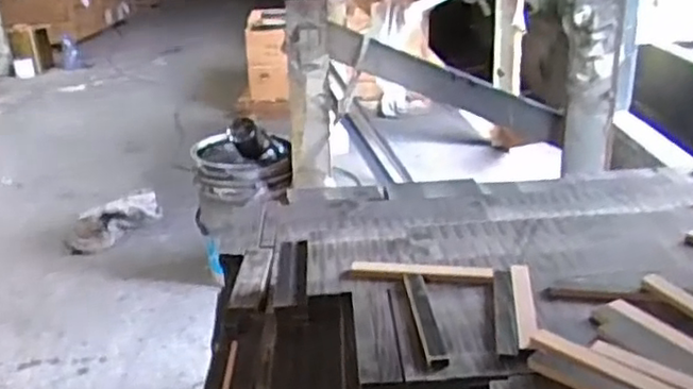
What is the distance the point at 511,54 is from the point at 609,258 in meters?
1.70

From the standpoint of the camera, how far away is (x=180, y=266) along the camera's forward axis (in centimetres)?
208.1

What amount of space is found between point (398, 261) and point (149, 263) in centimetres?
142.0

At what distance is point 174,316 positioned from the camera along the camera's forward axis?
1.81 m

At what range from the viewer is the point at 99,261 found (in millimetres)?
2184

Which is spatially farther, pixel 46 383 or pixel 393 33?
pixel 393 33

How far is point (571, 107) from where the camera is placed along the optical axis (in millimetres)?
1574

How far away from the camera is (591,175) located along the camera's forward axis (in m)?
1.25

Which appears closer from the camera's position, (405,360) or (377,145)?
(405,360)

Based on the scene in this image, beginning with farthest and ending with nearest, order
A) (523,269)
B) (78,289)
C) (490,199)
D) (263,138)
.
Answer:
(78,289) > (263,138) > (490,199) > (523,269)

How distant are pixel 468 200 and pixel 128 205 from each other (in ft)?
4.86

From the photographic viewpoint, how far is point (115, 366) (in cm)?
163.8

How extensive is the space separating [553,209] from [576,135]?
50.1cm

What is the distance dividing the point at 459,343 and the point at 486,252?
0.680 feet

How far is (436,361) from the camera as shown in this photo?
2.269 ft

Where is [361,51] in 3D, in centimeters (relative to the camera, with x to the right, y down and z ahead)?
(3.6, -33.0, 159.6)

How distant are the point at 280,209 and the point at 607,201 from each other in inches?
22.63

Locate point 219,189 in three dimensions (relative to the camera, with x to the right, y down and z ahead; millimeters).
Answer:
(-329, -12, 1792)

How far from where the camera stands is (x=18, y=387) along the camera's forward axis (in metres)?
1.60

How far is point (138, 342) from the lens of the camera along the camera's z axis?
1720mm

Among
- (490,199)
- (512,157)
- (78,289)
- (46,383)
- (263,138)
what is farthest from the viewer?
(512,157)

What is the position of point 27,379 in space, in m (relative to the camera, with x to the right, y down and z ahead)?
(-0.749, 0.435, 1.620)

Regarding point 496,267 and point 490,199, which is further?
point 490,199
